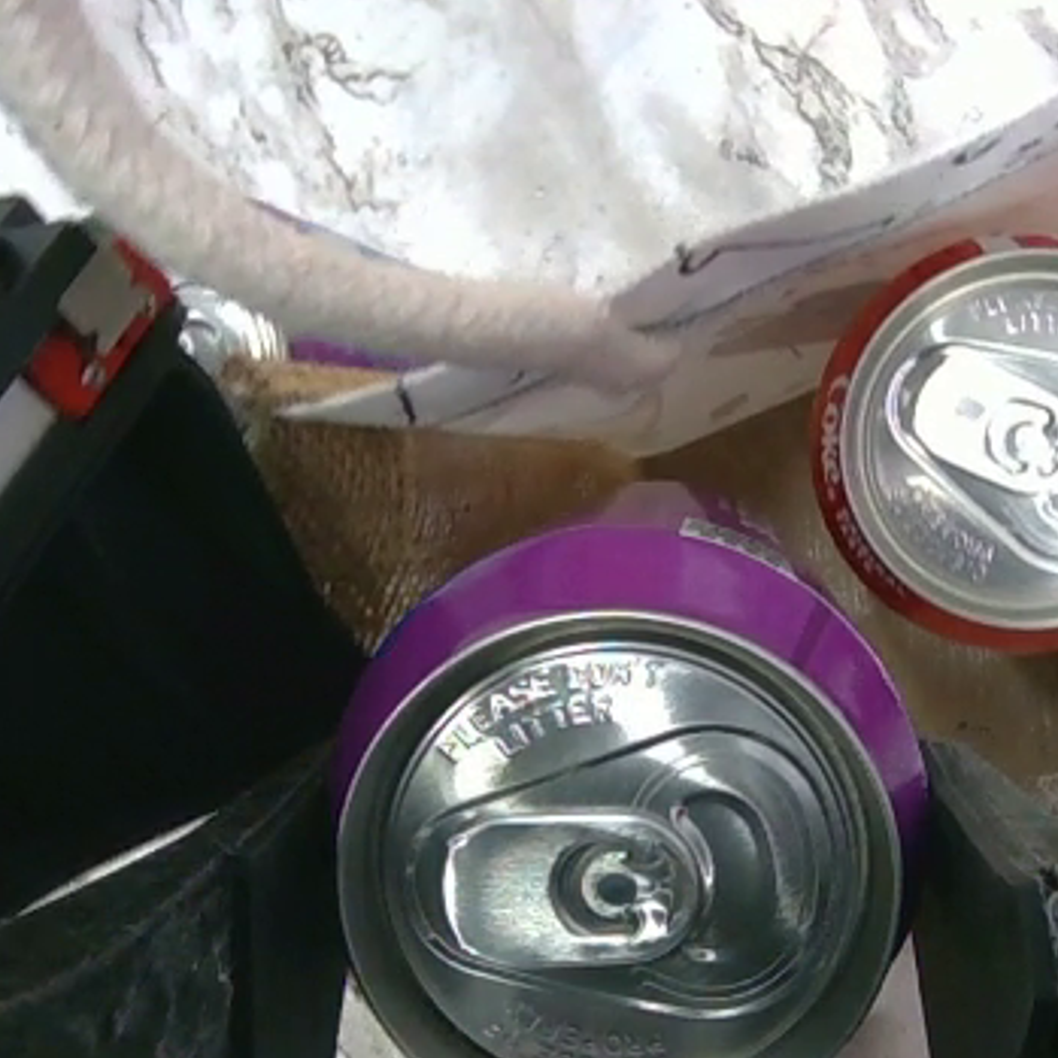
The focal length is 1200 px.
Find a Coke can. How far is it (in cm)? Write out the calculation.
Position in the image: (1023, 428)
Edge pixels: (1024, 237), (1024, 650)
Apparent size = 650 - 237 = 413 px
Actual size ≈ 5.9 cm
Distance from the camera = focal length × actual size / apparent size = 1200 × 5.9 / 413 = 17.1 cm
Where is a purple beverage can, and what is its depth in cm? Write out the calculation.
Position in the image: (638, 804)
Edge pixels: (371, 1003), (880, 663)
Apparent size = √((880 - 371)² + (1003 - 663)²) = 612 px
Actual size ≈ 6.2 cm
Distance from the camera = focal length × actual size / apparent size = 1200 × 6.2 / 612 = 12.2 cm
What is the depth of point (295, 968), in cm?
11.1
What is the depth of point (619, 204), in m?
0.29
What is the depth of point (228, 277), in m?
0.10
